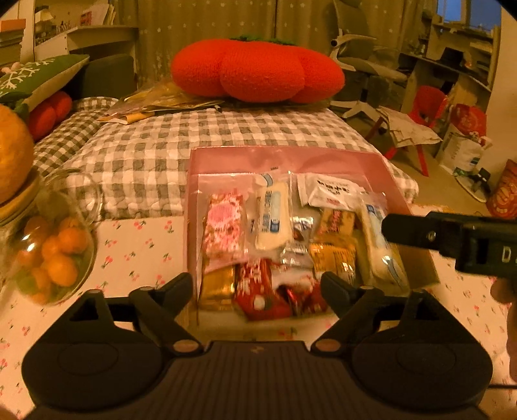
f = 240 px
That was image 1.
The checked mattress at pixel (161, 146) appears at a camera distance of 0.301 metres.
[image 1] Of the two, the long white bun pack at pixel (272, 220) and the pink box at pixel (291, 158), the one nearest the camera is the long white bun pack.
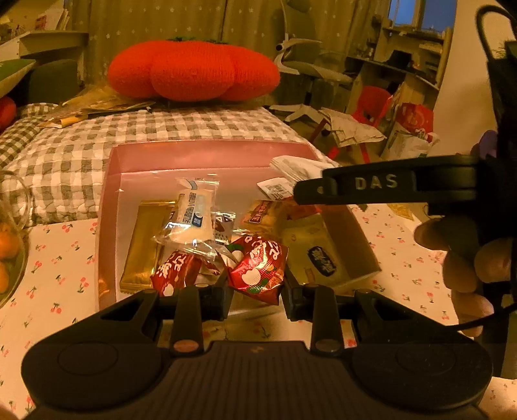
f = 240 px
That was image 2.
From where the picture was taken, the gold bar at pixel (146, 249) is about 0.201 metres away.
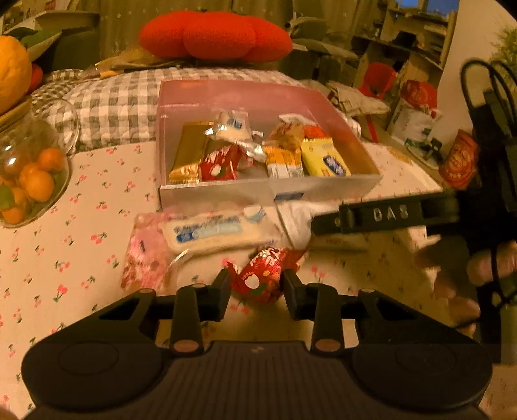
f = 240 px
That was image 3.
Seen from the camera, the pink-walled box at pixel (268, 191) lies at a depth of 0.227 metres.
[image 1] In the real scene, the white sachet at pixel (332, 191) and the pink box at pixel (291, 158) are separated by 0.069 metres, point to point.
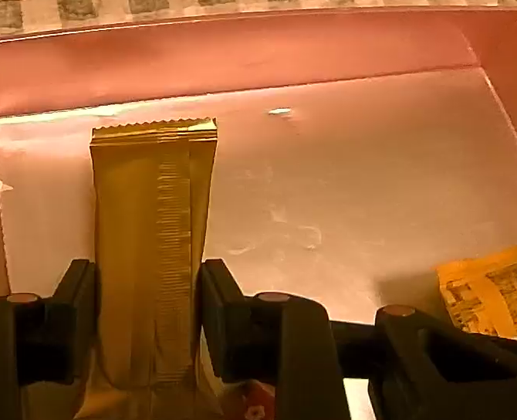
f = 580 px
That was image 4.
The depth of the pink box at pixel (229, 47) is 0.210 metres.
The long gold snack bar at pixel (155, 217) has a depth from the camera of 0.127 metres.
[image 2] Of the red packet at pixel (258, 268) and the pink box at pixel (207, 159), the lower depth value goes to the red packet.
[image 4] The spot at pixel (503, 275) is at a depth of 0.203 metres.
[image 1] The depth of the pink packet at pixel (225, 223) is 0.216 metres.
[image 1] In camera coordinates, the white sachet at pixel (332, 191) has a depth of 0.268 metres.
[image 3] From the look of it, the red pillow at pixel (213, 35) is 0.343 metres from the camera.
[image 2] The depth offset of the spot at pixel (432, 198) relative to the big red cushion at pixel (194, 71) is -0.236 metres.
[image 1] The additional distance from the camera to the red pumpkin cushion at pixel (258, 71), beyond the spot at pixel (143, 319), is 0.254 metres.
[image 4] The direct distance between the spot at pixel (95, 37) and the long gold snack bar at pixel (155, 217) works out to 0.086 metres.
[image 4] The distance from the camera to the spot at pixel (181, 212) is 0.128 metres.
